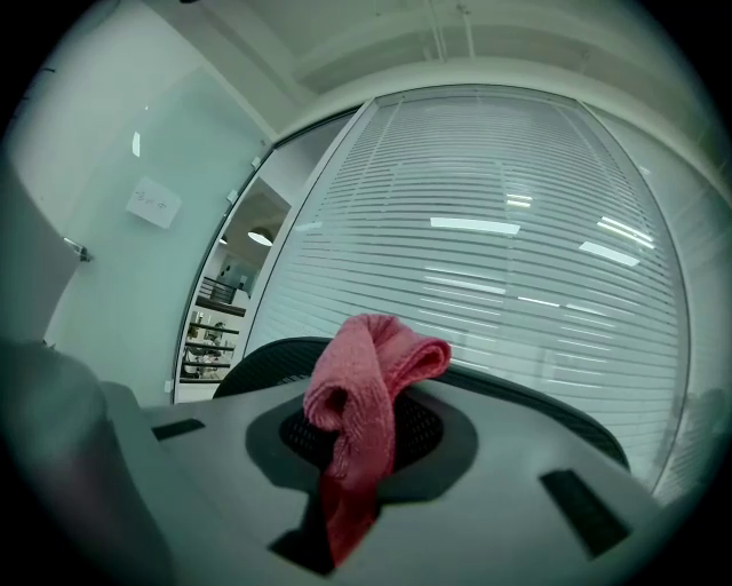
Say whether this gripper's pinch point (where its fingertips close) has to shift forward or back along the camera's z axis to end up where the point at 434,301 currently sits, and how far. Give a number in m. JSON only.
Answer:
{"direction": "forward", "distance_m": 0.179}

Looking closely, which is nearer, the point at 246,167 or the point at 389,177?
the point at 389,177

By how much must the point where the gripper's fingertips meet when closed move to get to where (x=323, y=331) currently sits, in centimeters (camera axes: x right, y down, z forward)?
(-8.4, 3.3, 24.2)

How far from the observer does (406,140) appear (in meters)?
0.457

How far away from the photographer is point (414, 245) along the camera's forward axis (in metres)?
0.332

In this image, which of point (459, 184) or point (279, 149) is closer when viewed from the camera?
point (459, 184)

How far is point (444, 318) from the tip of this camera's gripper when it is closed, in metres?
0.213

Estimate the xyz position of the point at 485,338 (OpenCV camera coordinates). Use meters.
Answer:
(0.186, 0.076, 0.235)

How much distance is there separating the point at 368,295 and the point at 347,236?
0.165 metres

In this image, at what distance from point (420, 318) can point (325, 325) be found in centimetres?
19.0

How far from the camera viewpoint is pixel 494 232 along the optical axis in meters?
0.275

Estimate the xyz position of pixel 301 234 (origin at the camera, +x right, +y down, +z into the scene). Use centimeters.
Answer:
(-18.6, -15.9, 46.4)

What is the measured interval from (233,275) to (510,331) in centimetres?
484.7

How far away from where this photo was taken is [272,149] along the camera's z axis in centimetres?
108.0

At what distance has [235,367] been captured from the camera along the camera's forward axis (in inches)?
4.72

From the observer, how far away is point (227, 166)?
834mm

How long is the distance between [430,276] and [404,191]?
0.768 feet

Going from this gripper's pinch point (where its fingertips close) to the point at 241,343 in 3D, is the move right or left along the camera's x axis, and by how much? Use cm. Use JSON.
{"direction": "left", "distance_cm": 33.9}

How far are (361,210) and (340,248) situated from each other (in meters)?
0.119

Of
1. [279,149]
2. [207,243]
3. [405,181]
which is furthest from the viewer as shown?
[279,149]

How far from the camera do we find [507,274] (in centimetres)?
24.7

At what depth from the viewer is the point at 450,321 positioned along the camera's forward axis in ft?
0.869

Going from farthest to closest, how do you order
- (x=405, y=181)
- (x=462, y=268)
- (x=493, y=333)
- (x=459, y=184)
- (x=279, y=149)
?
(x=279, y=149) → (x=405, y=181) → (x=459, y=184) → (x=462, y=268) → (x=493, y=333)

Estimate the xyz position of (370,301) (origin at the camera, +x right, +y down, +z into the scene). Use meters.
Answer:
(0.006, 0.023, 0.331)

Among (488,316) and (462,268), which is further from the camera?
(462,268)

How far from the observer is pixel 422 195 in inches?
14.30

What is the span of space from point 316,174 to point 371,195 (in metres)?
0.259
